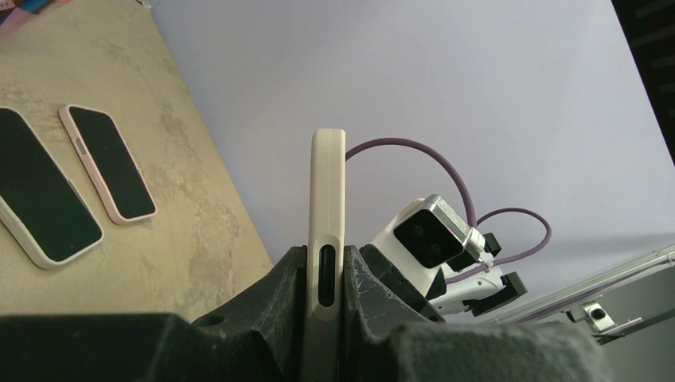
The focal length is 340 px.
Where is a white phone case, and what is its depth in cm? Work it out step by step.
Position in the image: (321, 317)
Opposite edges: (307, 254), (343, 256)
Span in pixels = √((343 − 307)² + (256 − 254)²) = 36 px
Actual span ≈ 1.2 cm
Depth = focal length × actual span / span in pixels = 340 × 1.2 / 36 = 11.3 cm
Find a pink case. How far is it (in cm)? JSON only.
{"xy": [120, 220], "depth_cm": 39.1}
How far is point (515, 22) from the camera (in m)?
0.751
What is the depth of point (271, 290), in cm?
9.2
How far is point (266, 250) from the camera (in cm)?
83.8
